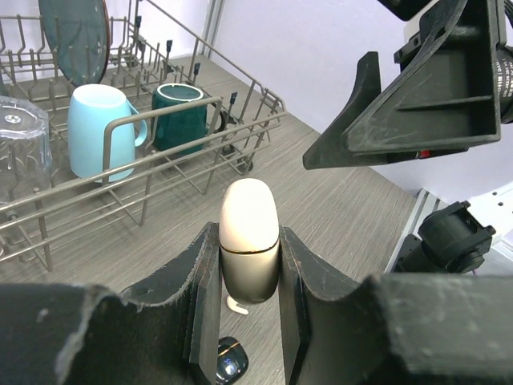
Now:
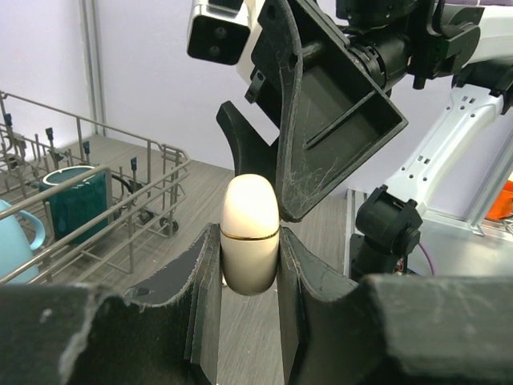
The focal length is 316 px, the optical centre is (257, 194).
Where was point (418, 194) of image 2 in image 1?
[501, 224]
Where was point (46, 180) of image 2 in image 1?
[159, 90]
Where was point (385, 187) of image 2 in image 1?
[468, 204]
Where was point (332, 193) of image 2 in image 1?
[405, 187]
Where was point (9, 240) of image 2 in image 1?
[124, 134]
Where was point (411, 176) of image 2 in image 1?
[500, 204]
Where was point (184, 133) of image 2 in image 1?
[283, 79]
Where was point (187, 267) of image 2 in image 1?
on the gripper
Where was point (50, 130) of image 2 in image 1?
[170, 42]
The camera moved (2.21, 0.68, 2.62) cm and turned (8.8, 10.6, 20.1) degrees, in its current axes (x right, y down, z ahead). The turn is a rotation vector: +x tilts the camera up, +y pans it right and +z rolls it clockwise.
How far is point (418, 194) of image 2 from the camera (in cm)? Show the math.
Same point in image 1: (501, 224)
Lens distortion: small
With the camera's turn undone = (501, 224) rotated by (-8.8, -10.6, -20.1) degrees = (424, 199)
Shift in x = 424 − 418 = 6 px, too small to triangulate
Depth ≈ 43.9 cm
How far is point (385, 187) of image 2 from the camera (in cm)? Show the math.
Same point in image 1: (468, 204)
Lens distortion: small
With the camera's turn undone = (468, 204) rotated by (-8.8, -10.6, -20.1) degrees = (393, 192)
Shift in x = 393 − 385 = 8 px, too small to triangulate
Depth ≈ 46.4 cm
